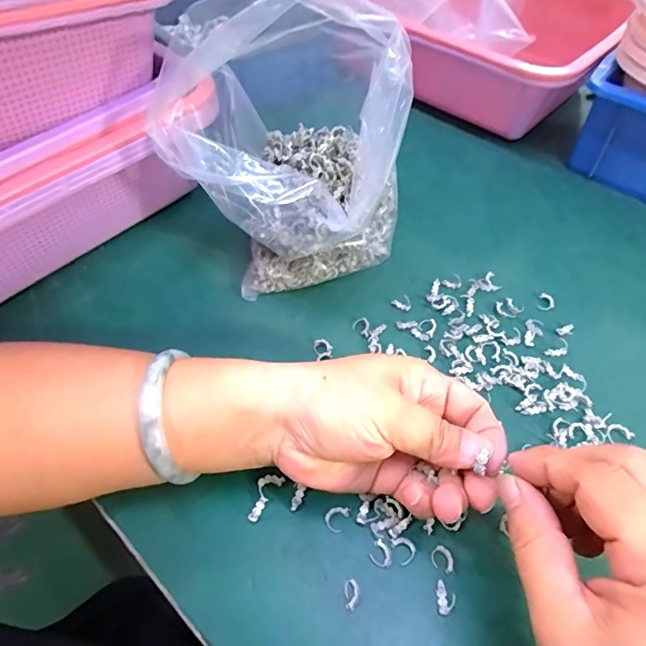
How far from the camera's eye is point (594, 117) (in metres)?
0.387

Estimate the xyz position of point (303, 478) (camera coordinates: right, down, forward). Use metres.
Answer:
(-0.009, 0.075, 0.226)

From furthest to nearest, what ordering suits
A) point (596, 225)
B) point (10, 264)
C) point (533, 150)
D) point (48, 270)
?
point (533, 150) → point (596, 225) → point (48, 270) → point (10, 264)

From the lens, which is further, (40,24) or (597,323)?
(597,323)

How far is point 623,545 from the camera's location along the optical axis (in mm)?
153

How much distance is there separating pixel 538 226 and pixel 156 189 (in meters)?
0.322

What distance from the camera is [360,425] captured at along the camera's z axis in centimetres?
20.4

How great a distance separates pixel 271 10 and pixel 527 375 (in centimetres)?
26.4

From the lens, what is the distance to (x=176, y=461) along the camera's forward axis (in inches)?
8.98

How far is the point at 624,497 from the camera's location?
16.0 centimetres

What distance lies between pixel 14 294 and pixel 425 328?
300 millimetres

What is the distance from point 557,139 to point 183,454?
47.4 centimetres

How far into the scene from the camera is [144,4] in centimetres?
27.8

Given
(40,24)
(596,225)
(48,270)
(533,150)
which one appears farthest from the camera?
(533,150)

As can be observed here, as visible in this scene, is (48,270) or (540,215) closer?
(48,270)

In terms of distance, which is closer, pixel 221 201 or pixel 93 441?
pixel 93 441

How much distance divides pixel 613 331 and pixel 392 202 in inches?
7.65

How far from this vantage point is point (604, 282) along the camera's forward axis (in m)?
0.355

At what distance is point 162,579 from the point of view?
0.786 ft

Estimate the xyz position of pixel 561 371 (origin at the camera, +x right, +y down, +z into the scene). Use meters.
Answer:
(0.156, 0.032, 0.301)

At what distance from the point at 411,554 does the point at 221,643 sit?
0.100 meters

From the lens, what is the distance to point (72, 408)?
220 mm

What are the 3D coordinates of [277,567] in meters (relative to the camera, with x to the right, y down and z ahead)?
(-0.023, 0.124, 0.241)
